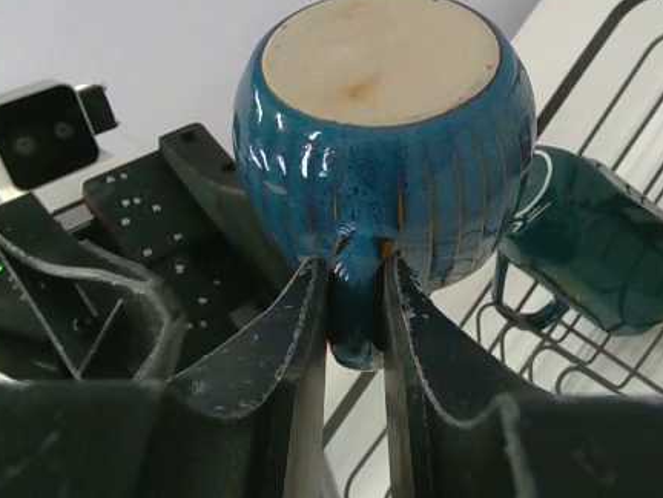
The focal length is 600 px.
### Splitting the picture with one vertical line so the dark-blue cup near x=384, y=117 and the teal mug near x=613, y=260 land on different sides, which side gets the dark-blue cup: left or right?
left

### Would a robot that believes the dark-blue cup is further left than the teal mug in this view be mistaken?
no

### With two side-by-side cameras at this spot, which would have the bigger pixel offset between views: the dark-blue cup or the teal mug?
the dark-blue cup

